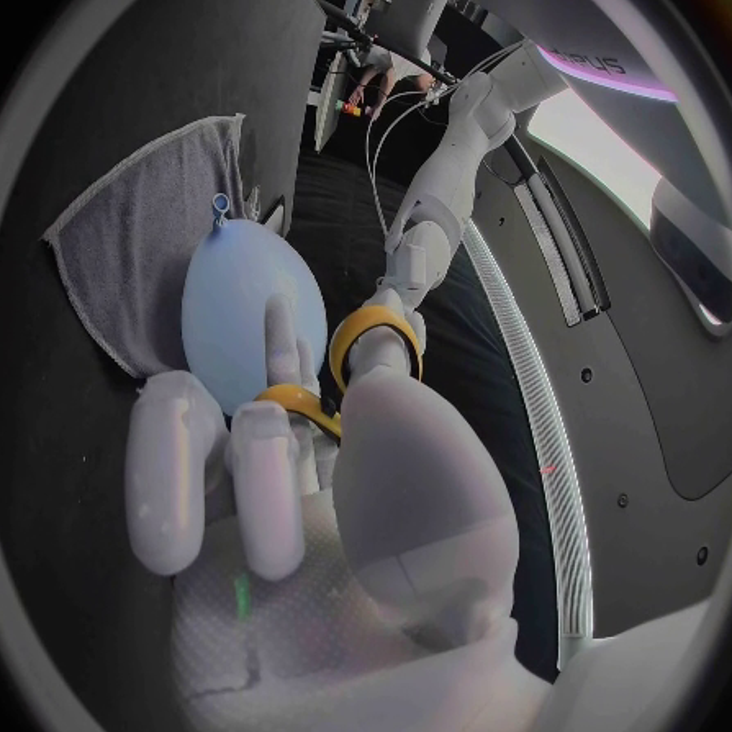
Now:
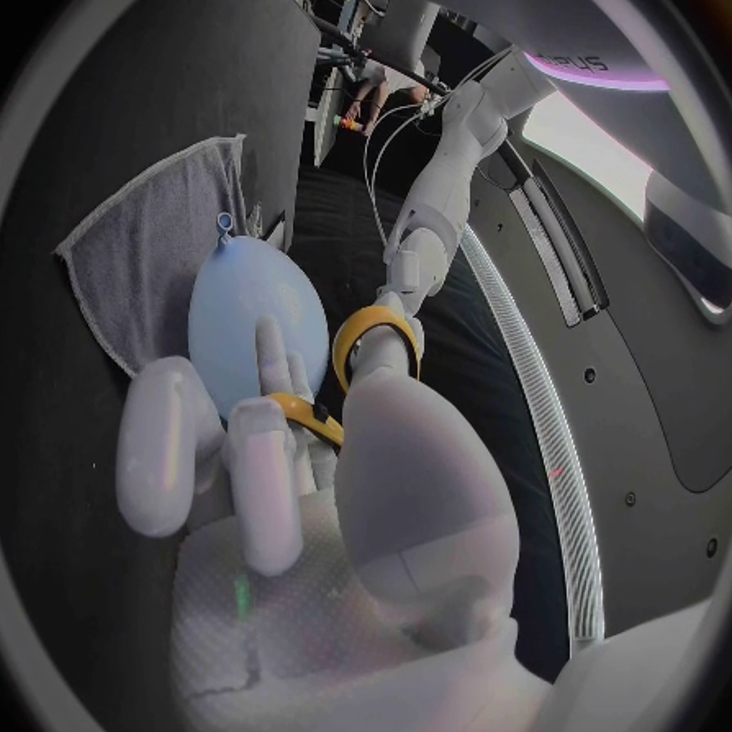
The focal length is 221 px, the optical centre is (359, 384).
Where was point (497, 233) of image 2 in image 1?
[498, 227]
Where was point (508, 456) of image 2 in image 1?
[503, 450]
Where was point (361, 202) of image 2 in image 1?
[362, 189]
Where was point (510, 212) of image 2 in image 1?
[513, 207]
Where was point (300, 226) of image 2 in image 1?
[299, 211]
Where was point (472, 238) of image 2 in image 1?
[473, 230]
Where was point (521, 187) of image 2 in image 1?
[526, 182]
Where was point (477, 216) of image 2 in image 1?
[479, 209]
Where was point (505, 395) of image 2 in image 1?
[501, 390]
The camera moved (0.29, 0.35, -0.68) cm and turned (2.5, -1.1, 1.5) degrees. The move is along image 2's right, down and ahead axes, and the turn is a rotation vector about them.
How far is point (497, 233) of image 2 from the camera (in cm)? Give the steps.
Same point in image 1: (498, 227)
Lens distortion: too large to triangulate
Estimated depth ≈ 169.6 cm
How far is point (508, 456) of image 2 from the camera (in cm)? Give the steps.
Same point in image 1: (503, 450)
Lens distortion: too large to triangulate
Estimated depth ≈ 106.3 cm
